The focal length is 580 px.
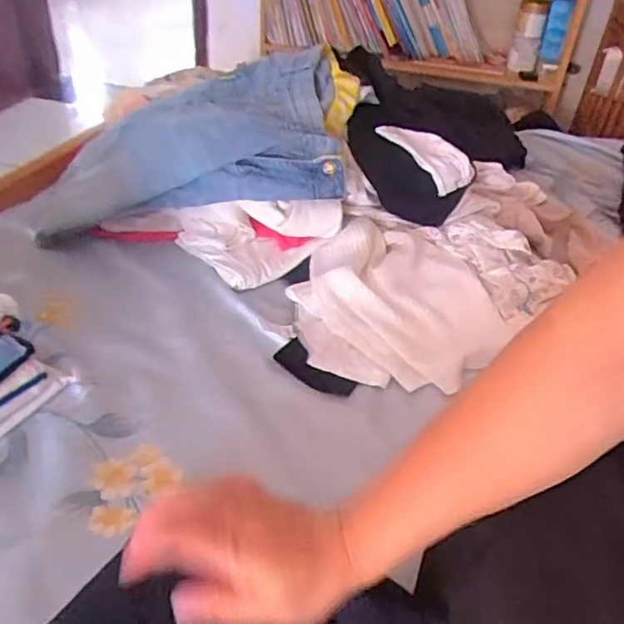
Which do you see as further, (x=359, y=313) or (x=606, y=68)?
(x=606, y=68)

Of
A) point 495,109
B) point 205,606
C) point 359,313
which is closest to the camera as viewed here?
point 205,606

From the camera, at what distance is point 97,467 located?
0.508m

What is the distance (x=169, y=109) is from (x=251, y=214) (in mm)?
175

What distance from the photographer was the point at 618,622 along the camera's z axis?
0.317 meters

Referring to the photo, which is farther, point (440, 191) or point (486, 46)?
point (486, 46)

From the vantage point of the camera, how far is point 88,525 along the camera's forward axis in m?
0.463

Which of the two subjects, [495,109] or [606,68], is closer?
[606,68]

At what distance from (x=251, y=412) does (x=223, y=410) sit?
0.028m

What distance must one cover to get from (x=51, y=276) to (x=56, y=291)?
0.087ft

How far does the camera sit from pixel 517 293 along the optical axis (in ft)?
2.359

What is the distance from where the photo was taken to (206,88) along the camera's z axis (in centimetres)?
79.6

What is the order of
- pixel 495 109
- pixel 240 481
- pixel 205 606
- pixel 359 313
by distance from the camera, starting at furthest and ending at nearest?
pixel 495 109, pixel 359 313, pixel 240 481, pixel 205 606

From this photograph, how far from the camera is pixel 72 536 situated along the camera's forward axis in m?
0.457

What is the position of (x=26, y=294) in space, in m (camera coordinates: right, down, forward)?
(-0.324, -0.019, 0.659)

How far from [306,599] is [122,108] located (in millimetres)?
918

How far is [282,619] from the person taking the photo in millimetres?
346

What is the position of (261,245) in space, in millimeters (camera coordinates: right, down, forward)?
(-68, -90, 781)

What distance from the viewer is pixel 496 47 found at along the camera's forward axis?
61.95 inches

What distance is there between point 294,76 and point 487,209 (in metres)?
0.340

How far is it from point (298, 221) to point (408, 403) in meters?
0.294

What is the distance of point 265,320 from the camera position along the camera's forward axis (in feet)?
2.201

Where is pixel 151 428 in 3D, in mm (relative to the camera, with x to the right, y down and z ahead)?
(-152, 110, 551)
